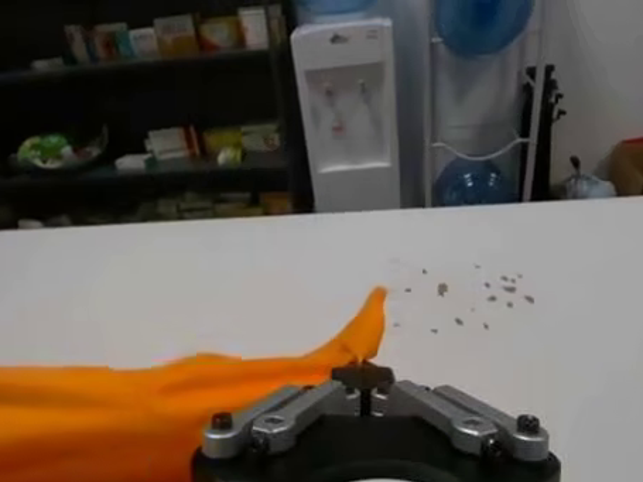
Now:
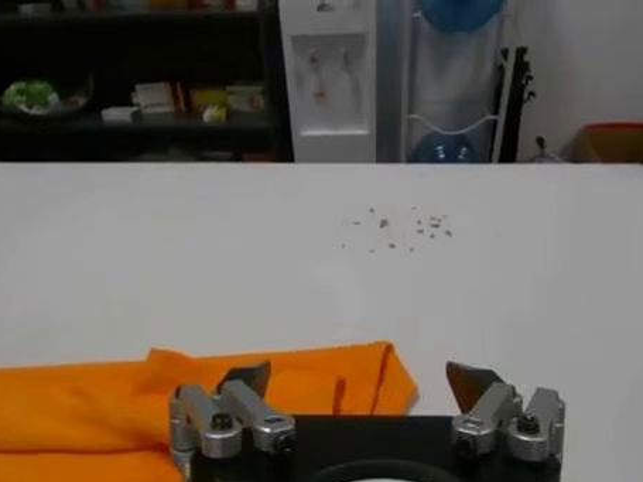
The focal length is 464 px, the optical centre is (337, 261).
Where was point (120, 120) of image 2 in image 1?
[134, 168]
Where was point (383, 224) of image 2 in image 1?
[442, 290]
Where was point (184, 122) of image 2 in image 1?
[199, 166]
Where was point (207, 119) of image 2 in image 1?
[221, 161]
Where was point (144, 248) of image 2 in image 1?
[143, 337]
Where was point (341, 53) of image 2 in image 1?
[358, 84]
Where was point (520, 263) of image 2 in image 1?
[641, 341]
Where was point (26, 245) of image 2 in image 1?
[1, 338]
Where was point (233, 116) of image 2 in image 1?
[249, 156]
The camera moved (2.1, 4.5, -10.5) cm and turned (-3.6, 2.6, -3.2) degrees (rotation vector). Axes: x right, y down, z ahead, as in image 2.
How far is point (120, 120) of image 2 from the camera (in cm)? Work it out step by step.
Same point in image 1: (134, 168)
Lens distortion: small
Corrected for the turn = (134, 168) rotated by (3.6, -2.6, 3.2) degrees = (112, 123)
Shift in x = 112 - 120 = -8 px, too small to triangulate
Depth by eye ≈ 180.5 cm
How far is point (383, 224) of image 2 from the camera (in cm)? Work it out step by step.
Same point in image 1: (442, 290)
Lens distortion: small
Corrected for the turn = (442, 290) rotated by (3.6, -2.6, 3.2) degrees = (419, 266)
Shift in y = 266 - 224 = 42 px
Pixels from centre = 266 - 261 = 5 px
Depth = (focal length · move down - pixels from centre · move ahead) / shift = (464 · 4.5 - 5 · (-10.5)) / 42 = (2088 - (-52.5)) / 42 = 2140.5 / 42 = 51.0 cm
